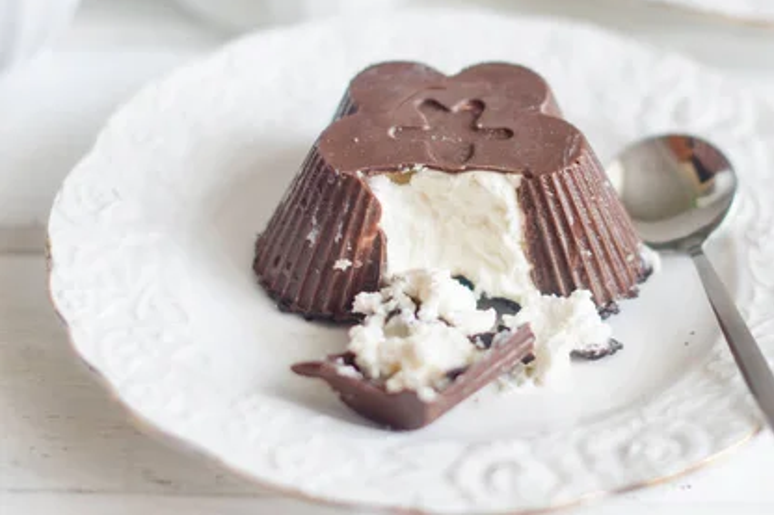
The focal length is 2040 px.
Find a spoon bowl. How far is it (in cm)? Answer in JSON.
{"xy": [674, 190], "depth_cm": 45.7}
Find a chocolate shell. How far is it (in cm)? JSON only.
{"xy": [447, 140], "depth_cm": 42.7}
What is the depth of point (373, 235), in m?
0.424
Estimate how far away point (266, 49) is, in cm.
48.4
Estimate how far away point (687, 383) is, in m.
0.411
